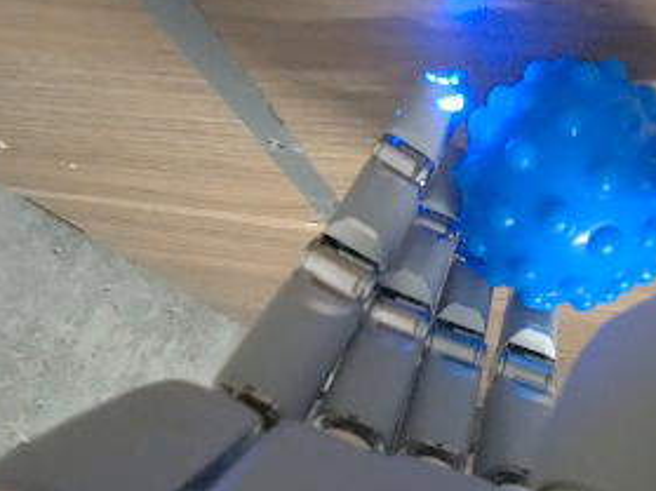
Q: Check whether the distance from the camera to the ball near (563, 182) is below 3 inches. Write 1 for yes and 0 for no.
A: 0
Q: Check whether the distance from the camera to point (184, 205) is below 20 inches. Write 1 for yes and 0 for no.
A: 1
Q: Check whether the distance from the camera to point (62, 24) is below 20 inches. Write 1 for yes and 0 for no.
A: 1
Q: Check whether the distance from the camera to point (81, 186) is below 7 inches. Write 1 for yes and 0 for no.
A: 0
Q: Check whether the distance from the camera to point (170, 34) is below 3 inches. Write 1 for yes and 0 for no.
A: 0
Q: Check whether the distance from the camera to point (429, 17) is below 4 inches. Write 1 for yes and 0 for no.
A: 0
